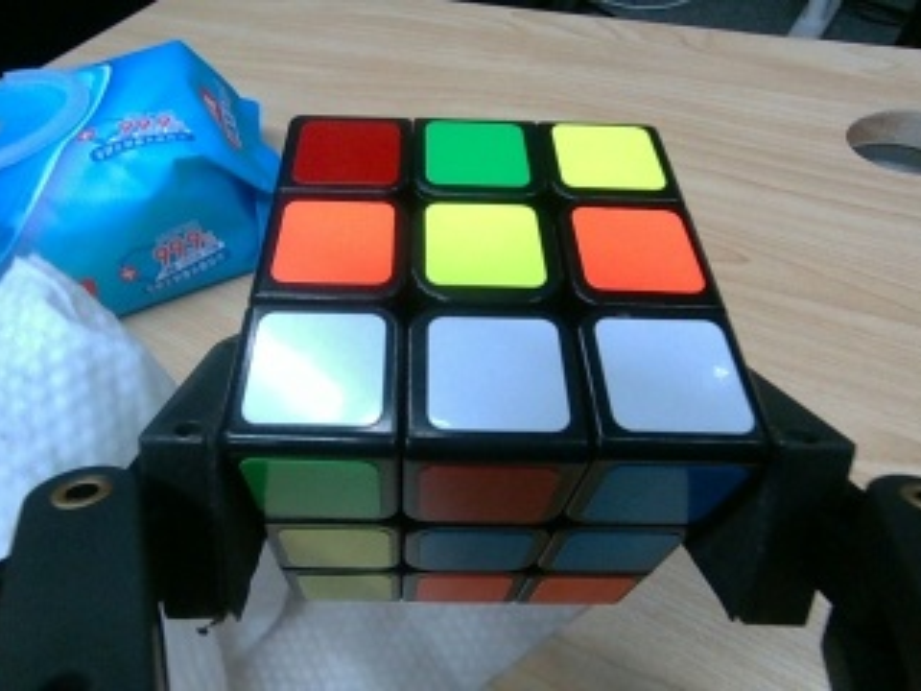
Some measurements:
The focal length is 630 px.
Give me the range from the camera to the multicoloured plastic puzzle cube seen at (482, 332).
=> ~7.4 centimeters
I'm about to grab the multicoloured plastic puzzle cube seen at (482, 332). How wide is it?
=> ~5.9 centimeters
